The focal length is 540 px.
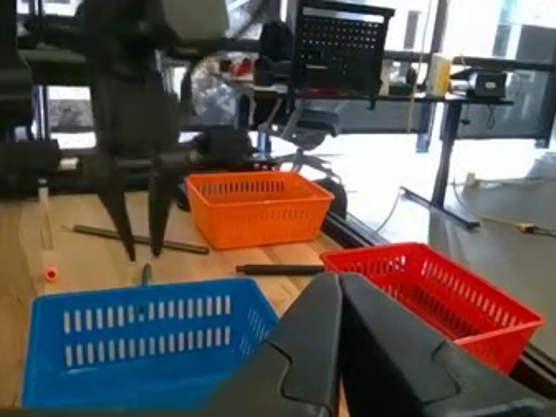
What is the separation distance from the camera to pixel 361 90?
8.424ft

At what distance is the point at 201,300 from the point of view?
0.39m

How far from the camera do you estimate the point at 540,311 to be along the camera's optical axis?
2.28m

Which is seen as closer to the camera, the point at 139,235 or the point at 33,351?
the point at 33,351

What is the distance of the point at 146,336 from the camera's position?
0.38m

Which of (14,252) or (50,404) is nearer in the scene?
(50,404)

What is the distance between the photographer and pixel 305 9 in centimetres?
232.3

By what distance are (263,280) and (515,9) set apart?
4.73 m

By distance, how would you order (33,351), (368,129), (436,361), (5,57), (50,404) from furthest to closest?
(368,129), (5,57), (50,404), (33,351), (436,361)

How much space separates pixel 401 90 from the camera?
2786 millimetres

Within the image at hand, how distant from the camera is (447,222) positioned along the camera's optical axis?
3.27 meters

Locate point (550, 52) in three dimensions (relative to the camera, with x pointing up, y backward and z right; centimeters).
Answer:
(140.6, -471.0, 244.5)

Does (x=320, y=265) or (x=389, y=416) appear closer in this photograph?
(x=389, y=416)

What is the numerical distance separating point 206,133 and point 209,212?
9.4 centimetres

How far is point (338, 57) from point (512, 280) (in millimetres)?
1347

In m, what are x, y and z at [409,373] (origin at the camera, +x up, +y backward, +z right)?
(-0.020, -0.066, 0.016)

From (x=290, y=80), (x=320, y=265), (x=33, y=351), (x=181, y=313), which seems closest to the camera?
(x=33, y=351)

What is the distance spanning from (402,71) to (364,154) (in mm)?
806

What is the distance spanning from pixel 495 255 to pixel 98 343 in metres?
2.77

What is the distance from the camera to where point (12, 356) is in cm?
38.1

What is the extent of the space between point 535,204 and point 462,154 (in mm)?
853

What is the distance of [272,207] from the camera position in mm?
581

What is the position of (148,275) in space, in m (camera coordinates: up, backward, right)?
(-0.062, -0.503, -0.121)
